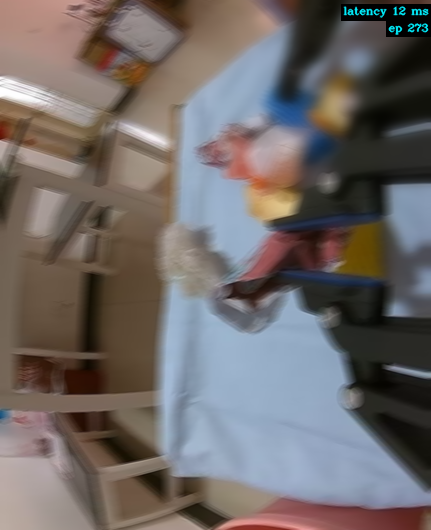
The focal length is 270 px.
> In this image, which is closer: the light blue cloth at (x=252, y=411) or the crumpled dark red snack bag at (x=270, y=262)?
The crumpled dark red snack bag
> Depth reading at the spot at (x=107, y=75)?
Approx. 207.2 cm
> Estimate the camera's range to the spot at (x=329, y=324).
Approx. 7.7 cm
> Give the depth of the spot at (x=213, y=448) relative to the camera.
Approx. 21.7 cm
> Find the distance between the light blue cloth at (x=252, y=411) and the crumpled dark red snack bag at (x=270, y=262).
Approx. 16.0 cm
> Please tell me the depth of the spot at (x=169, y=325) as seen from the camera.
Approx. 29.1 cm
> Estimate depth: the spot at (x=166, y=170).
Approx. 141.4 cm
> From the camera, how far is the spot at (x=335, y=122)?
Approx. 18.4 cm
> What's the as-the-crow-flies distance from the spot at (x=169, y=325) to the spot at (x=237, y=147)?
Approx. 19.8 cm
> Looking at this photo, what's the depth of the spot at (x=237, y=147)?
Approx. 19.9 cm
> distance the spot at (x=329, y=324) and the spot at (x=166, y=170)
Approx. 147.6 cm
